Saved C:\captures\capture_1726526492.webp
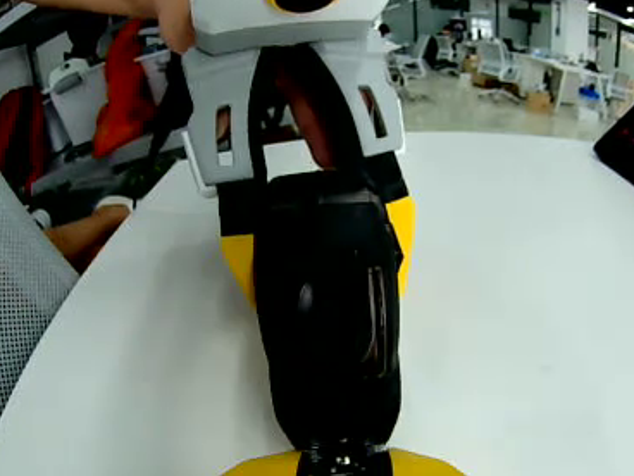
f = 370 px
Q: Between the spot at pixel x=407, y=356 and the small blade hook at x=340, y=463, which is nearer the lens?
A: The small blade hook at x=340, y=463.
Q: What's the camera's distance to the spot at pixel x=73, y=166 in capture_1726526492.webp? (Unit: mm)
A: 1036 mm.
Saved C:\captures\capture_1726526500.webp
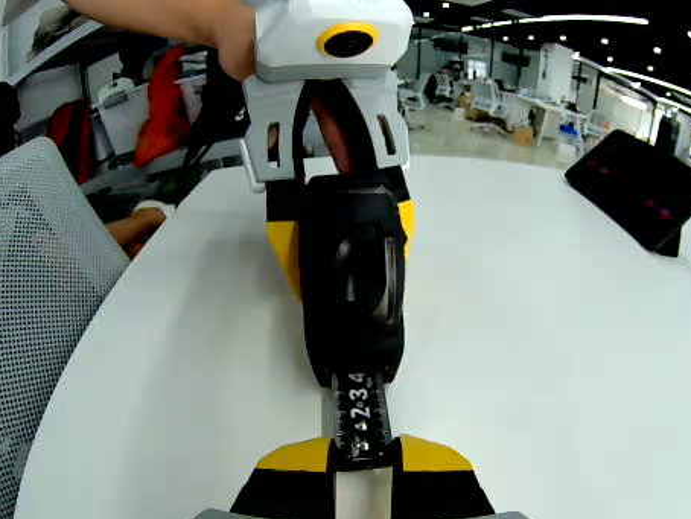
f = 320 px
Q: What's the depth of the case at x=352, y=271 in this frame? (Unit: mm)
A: 133 mm.
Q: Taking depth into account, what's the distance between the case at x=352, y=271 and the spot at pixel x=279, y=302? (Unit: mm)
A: 97 mm.
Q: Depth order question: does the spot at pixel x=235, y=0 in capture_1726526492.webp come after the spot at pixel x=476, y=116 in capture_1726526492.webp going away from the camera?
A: No.
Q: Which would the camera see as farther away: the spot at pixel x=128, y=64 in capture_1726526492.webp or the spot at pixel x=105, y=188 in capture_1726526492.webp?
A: The spot at pixel x=105, y=188 in capture_1726526492.webp.
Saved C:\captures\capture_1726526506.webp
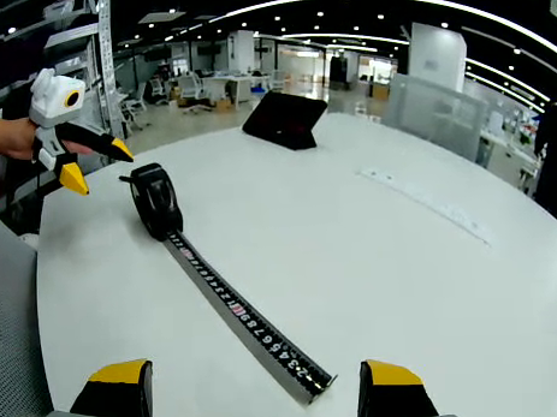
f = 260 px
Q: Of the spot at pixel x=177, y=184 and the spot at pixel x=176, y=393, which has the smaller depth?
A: The spot at pixel x=176, y=393.
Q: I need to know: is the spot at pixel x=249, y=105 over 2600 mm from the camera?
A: Yes.
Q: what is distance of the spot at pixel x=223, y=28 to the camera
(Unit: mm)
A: 4919 mm.
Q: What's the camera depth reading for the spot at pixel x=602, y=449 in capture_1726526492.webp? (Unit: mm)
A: 99 mm.
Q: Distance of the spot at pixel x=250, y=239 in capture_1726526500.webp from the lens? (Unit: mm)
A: 286 mm.
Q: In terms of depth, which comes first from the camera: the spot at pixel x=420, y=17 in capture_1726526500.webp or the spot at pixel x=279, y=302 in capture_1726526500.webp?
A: The spot at pixel x=279, y=302 in capture_1726526500.webp.
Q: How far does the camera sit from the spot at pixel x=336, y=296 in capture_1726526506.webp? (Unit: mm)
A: 236 mm.
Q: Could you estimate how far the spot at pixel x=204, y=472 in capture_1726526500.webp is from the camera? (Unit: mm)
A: 113 mm.
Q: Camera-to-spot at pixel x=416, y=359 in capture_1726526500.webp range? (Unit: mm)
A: 168 mm.
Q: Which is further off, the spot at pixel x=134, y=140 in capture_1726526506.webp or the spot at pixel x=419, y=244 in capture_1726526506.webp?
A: The spot at pixel x=134, y=140 in capture_1726526506.webp.
